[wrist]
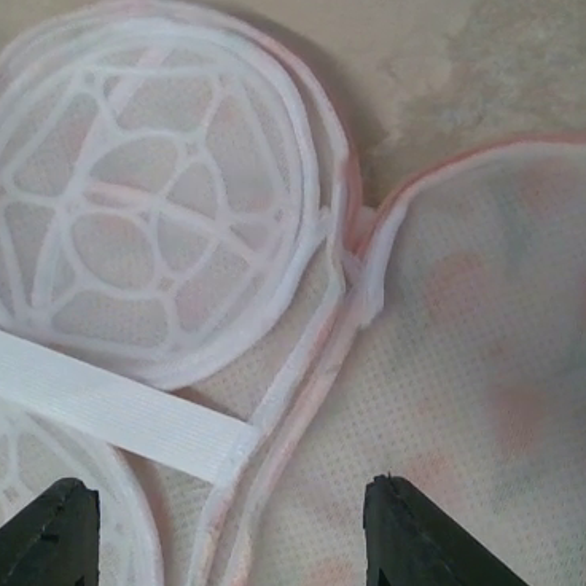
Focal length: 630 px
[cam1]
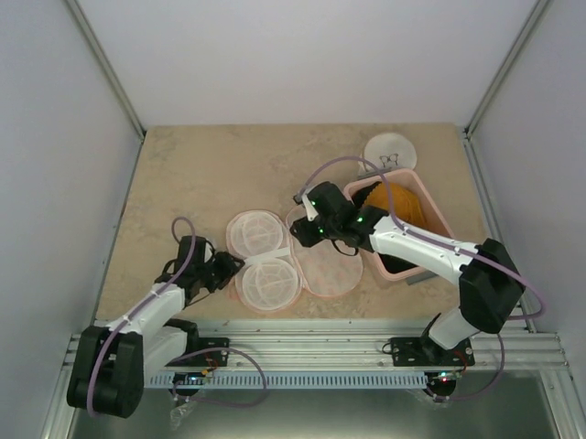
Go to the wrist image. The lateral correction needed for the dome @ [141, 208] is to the left.
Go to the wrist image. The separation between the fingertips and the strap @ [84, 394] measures 14.1 cm.
